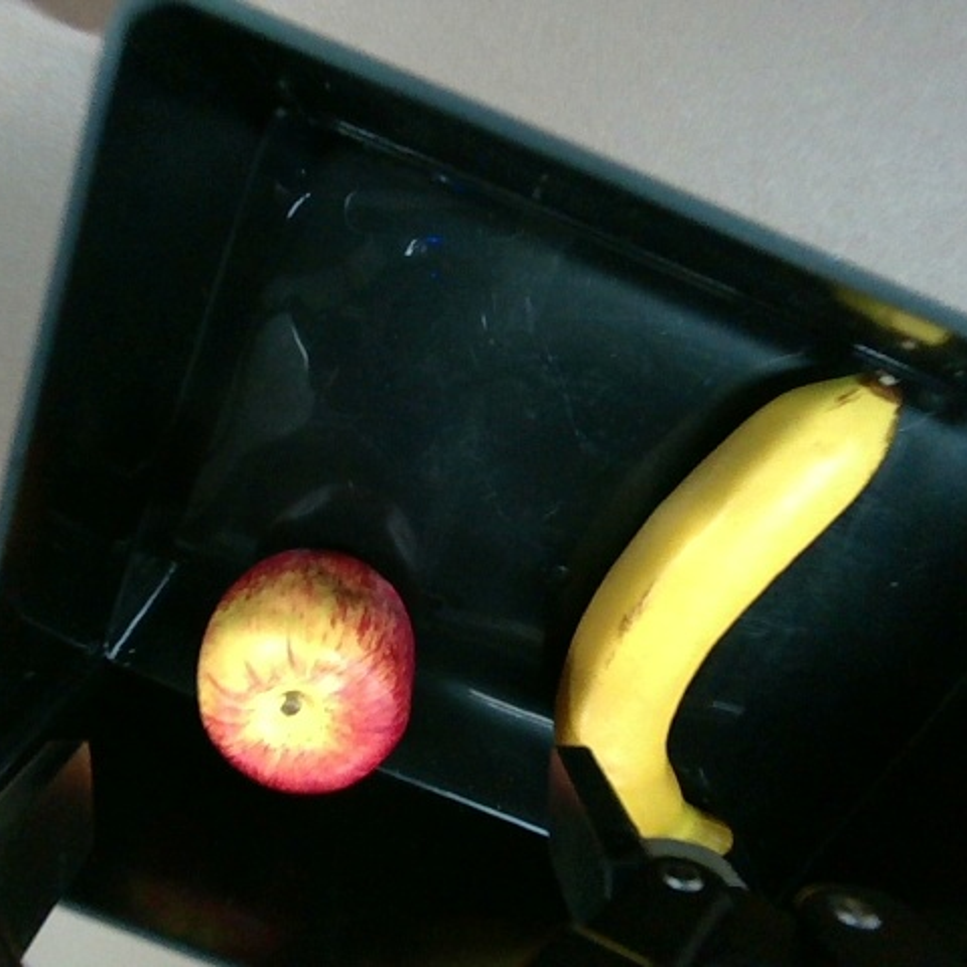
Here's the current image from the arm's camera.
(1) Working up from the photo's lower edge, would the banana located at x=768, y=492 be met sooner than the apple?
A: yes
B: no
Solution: B
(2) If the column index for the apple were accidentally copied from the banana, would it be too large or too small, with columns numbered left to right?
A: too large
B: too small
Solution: A
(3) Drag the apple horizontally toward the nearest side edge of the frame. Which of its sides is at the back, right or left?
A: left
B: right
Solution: B
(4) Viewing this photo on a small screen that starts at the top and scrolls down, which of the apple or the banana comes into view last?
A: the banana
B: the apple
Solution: B
